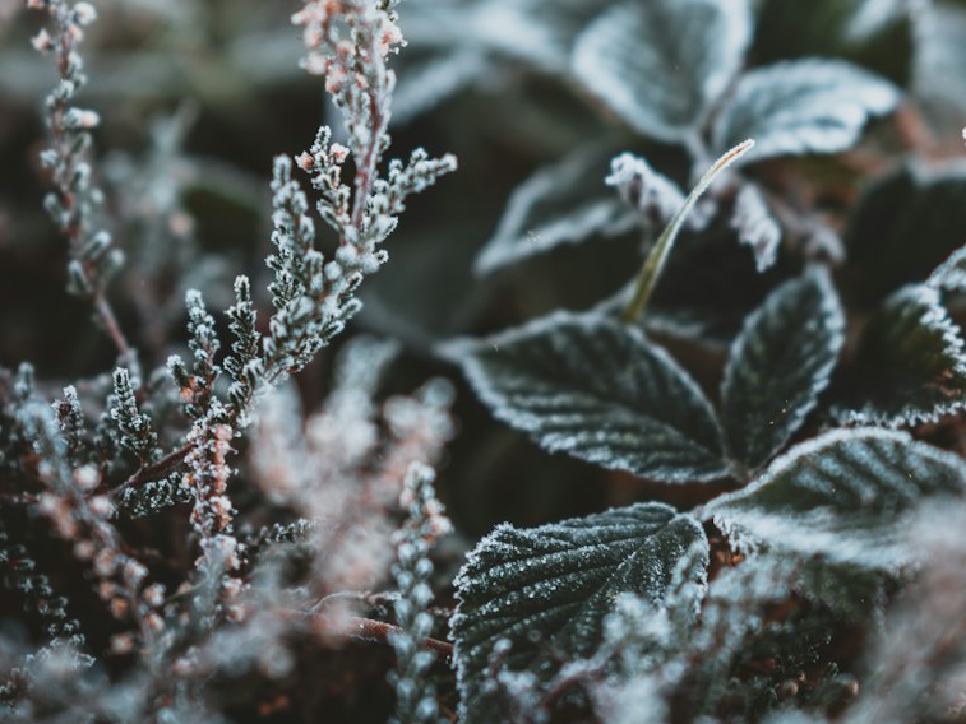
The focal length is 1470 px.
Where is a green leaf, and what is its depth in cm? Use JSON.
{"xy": [597, 395], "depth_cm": 20.8}
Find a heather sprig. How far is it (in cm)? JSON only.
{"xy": [68, 86], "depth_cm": 18.5}
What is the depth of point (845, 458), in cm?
17.9
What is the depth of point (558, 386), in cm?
20.9
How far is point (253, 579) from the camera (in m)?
0.18
